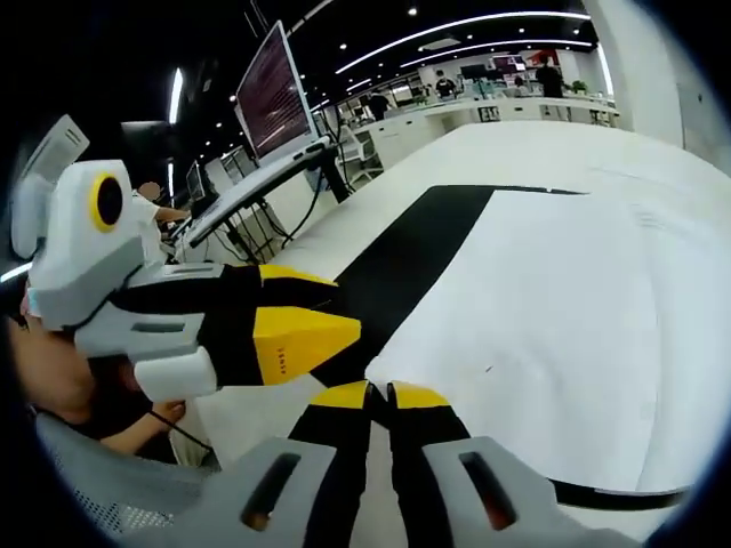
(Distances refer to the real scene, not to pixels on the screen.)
If I drew a straight line from point (346, 89) to point (356, 299), how long would it be? -> 6.079 m.
Which object, point (346, 89) or point (462, 417), has more distance to the camera? -> Point (346, 89).
Say the depth of point (434, 363). -> 0.138 m.
As seen in the photo, which lies farther from the camera: point (412, 85) or point (420, 137)? -> Point (412, 85).
What distance separates point (547, 394) from the camera? -> 0.090 m.
Give me the range from the camera to point (356, 299). -> 0.216 m.
need distance point (462, 417) to point (434, 363) -> 0.040 m.
